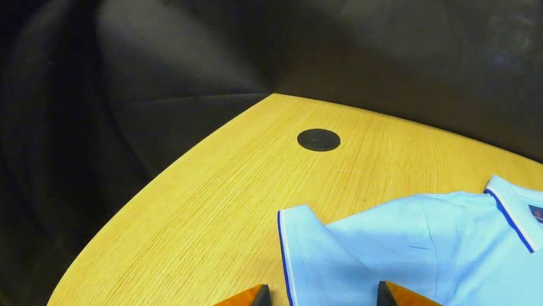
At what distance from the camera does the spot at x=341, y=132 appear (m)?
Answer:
0.31m
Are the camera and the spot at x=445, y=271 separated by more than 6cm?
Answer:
yes
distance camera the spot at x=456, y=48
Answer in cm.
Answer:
24cm
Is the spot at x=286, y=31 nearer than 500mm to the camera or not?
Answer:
yes
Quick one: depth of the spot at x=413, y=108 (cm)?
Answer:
33cm
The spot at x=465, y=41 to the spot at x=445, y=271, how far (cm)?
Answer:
33cm
